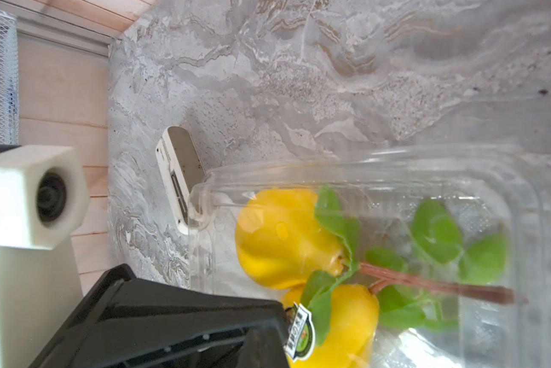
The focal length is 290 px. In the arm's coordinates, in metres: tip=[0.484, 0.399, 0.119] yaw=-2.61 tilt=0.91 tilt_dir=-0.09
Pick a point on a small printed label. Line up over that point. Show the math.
Small printed label: pixel (299, 331)
Spot straight below the gripper: (324, 314)
Error right in the image ≈ -0.005 m
Error up in the image ≈ -0.005 m
Image right, in the arm's axes = (cos(yaw), sin(yaw)) = (cos(-2.61), sin(-2.61)) = (-0.862, -0.507)
Image up, in the arm's axes = (-sin(yaw), cos(yaw)) = (0.507, -0.862)
Move = error right × image right + error up × image up = -0.005 × (-0.862, -0.507) + (-0.005) × (0.507, -0.862) = (0.002, 0.007) m
Goal = tip + move = (0.484, 0.399) + (0.002, 0.007) = (0.486, 0.406) m
Length of the move = √(0.002² + 0.007²) = 0.007 m
Lined up to begin with (within 0.02 m)? 0.007 < 0.02, so yes
